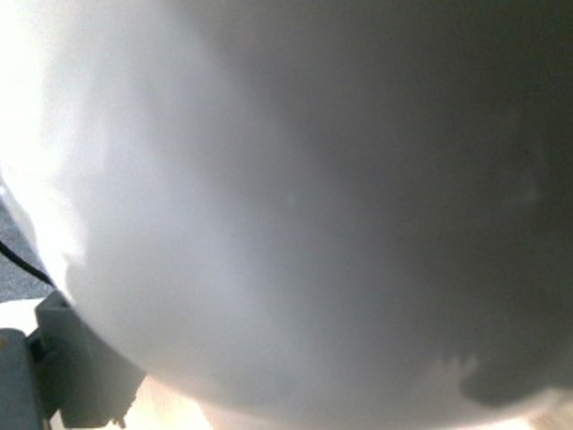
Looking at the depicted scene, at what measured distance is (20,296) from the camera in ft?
3.928

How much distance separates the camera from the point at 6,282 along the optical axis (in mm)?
1244

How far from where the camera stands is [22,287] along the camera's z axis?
122.2 cm

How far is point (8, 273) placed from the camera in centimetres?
127.6
